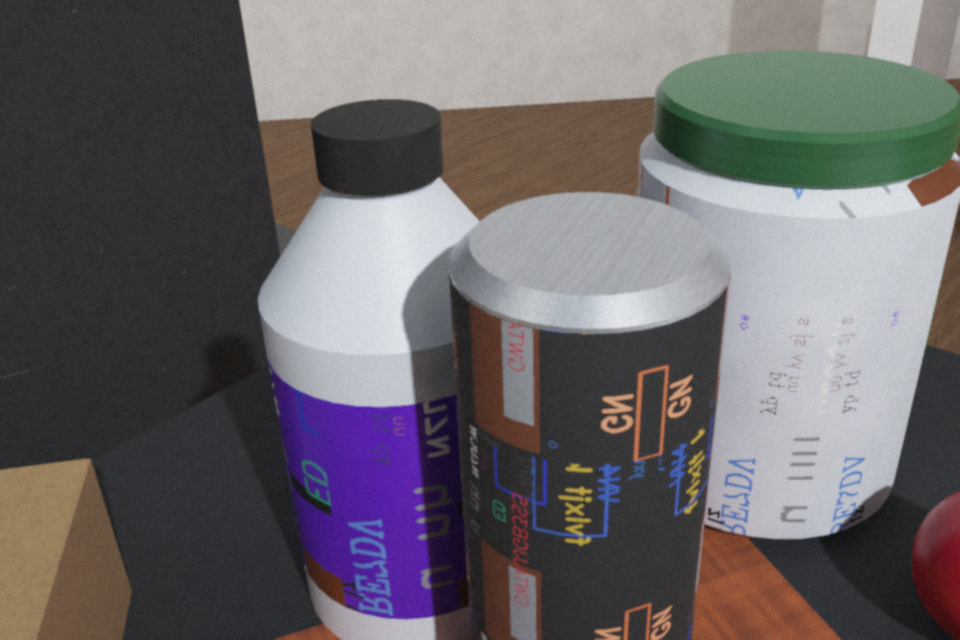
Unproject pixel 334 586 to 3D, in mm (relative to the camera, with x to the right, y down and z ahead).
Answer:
(-39, 72, 256)

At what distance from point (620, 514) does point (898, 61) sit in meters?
2.197

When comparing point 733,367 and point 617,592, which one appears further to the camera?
point 733,367

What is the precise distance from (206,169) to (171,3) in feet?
0.360

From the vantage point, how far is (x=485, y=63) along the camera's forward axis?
3.579m

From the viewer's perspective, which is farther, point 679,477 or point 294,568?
point 294,568

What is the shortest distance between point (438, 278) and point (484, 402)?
4.8 cm

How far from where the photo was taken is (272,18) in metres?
3.438

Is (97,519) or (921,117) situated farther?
(97,519)

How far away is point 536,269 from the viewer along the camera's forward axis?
168 millimetres

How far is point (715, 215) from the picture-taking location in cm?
24.6

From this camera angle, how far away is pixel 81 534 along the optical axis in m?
0.244

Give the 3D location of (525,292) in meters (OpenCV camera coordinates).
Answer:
(0.008, -0.005, 0.162)

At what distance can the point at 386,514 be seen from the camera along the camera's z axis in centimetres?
23.5

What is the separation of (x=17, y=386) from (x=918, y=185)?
1.751ft

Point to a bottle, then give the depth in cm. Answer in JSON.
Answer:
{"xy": [374, 377], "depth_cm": 21.4}

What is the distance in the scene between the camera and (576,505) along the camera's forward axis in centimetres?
17.7

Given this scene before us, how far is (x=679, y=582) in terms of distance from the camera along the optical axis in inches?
7.73
